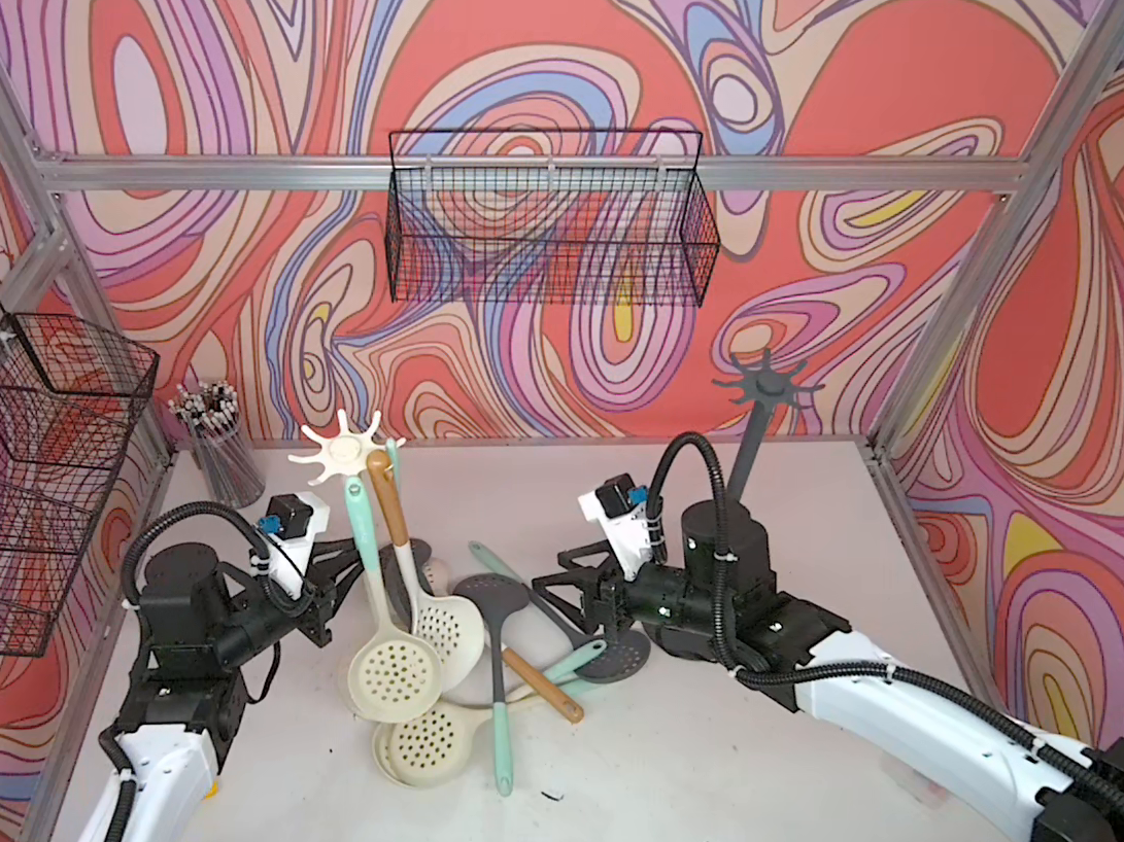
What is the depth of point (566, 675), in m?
0.944
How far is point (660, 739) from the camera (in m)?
0.914
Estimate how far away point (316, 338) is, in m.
1.116
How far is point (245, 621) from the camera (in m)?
0.657
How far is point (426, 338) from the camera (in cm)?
111.6
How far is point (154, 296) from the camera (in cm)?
105.5
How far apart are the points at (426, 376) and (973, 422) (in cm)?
77.8
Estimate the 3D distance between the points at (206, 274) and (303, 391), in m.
0.226
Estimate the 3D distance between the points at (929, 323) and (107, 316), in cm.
116.7
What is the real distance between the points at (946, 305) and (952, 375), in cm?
10.2
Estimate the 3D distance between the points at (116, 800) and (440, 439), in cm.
84.6
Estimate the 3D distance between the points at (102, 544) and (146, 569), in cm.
56.9
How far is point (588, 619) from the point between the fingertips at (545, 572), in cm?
8.7
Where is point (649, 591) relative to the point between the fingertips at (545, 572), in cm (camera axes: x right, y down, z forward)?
8.9, 1.0, -8.7
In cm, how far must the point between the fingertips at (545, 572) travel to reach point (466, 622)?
14.7
